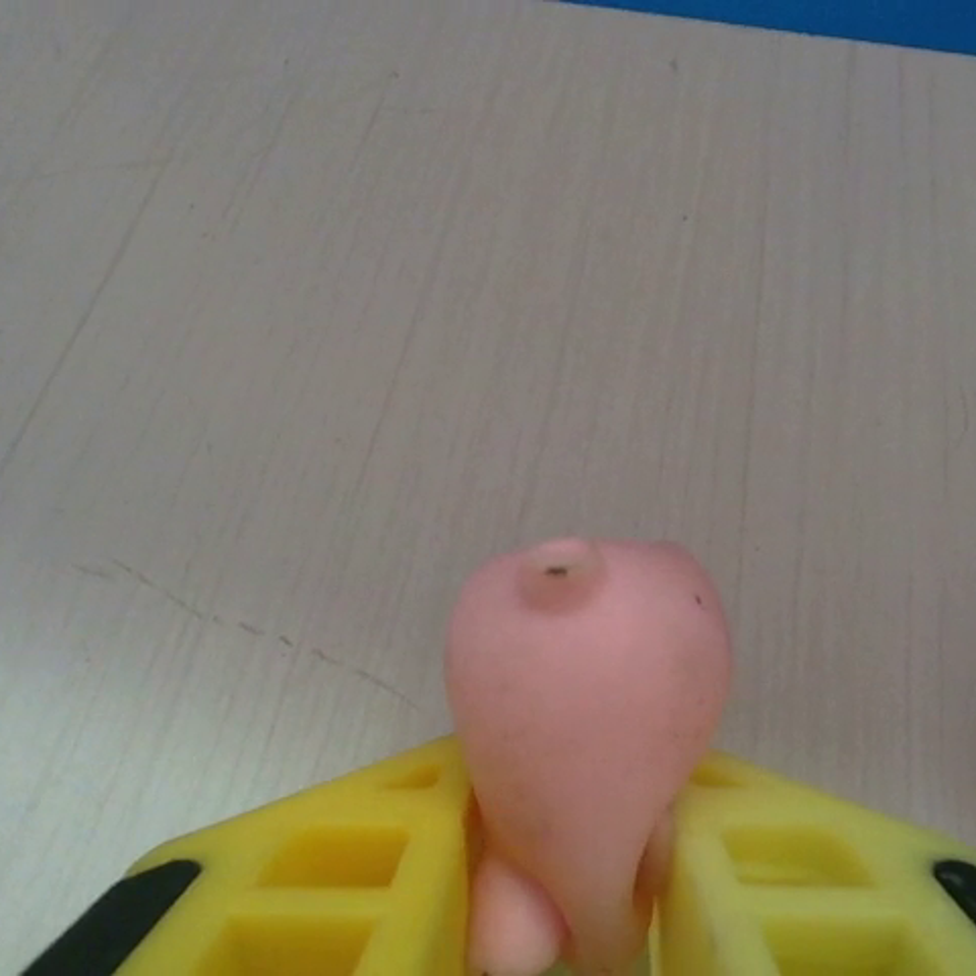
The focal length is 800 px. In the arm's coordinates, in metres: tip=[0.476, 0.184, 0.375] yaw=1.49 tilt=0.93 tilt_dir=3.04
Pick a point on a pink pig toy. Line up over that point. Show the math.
Pink pig toy: pixel (590, 682)
Where the gripper would land: (566, 773)
Gap right in the image ≈ 0.002 m
Gap up in the image ≈ 0.004 m
Image right, in the arm's axes = (cos(yaw), sin(yaw)) = (cos(1.49), sin(1.49)) = (0.081, 0.997)
Image up, in the arm's axes = (-sin(yaw), cos(yaw)) = (-0.997, 0.081)
Move = gap right × image right + gap up × image up = 0.002 × (0.081, 0.997) + 0.004 × (-0.997, 0.081) = (-0.004, 0.002) m
New position = tip + move = (0.476, 0.184) + (-0.004, 0.002) = (0.472, 0.186) m
Length of the move = √((-0.004)² + 0.002²) = 0.004 m
Lined up to begin with (within 0.02 m)? 0.004 < 0.02, so yes
